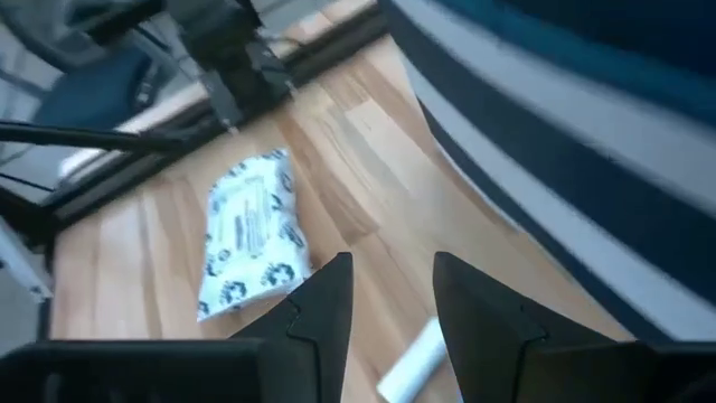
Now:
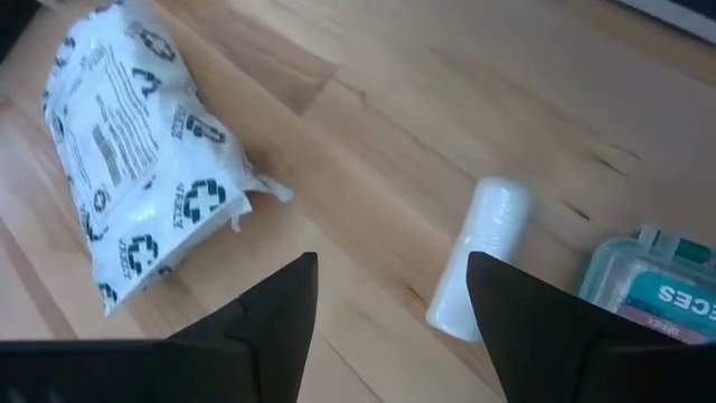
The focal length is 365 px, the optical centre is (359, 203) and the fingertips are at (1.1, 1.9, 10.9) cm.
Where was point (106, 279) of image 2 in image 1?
[207, 300]
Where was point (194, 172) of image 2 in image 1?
[281, 258]
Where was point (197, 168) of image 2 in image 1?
[284, 257]
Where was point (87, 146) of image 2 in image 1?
[229, 223]
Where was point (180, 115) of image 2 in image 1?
[286, 226]
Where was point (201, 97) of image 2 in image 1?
[298, 219]
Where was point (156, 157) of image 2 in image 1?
[265, 243]
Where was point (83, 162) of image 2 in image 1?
[222, 231]
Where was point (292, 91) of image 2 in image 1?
[349, 232]
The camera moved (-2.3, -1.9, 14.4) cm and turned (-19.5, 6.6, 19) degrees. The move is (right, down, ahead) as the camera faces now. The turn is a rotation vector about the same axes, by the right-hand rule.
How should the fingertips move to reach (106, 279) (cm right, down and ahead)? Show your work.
Same point in image 1: (207, 300)
Lens distortion: small
Without the rotation = (207, 300) rotated by (19.5, -6.6, -19) degrees = (186, 228)
Parallax in x = 186 - 106 = 80 px
Pixels from centre = 186 - 359 = -173 px
Depth = (focal length × move right - pixels from centre × move ahead) / parallax = (365 × (-2.3) - (-173) × 14.4) / 80 = (-839.5 - (-2491.2)) / 80 = 1651.7 / 80 = 20.6 cm
Right of the camera = (x - centre x) × depth / focal length = (106 - 359) × 20.6 / 365 = -14.3 cm
Down from the camera = (y - centre y) × depth / focal length = (279 - 203) × 20.6 / 365 = 4.3 cm
From the fingertips = (right, down, depth) - fingertips = (-14.3, 4.3, 20.6) - (1.1, 1.9, 10.9) = (-15.4, 2.4, 9.7) cm
If I closed now, would that point be between the fingertips? no
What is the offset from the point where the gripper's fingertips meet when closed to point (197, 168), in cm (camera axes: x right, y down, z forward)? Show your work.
Same point in image 1: (284, 257)
Lens distortion: small
Without the rotation = (284, 257) rotated by (19.5, -6.6, -19) degrees = (241, 163)
Parallax in x = 241 - 197 = 44 px
Pixels from centre = 241 - 359 = -118 px
Depth = (focal length × move right - pixels from centre × move ahead) / parallax = (365 × (-2.3) - (-118) × 14.4) / 44 = (-839.5 - (-1699.2)) / 44 = 859.7 / 44 = 19.5 cm
Right of the camera = (x - centre x) × depth / focal length = (197 - 359) × 19.5 / 365 = -8.7 cm
Down from the camera = (y - centre y) × depth / focal length = (168 - 203) × 19.5 / 365 = -1.9 cm
From the fingertips = (right, down, depth) - fingertips = (-8.7, -1.9, 19.5) - (1.1, 1.9, 10.9) = (-9.8, -3.8, 8.6) cm
If I closed now, would that point be between the fingertips? no
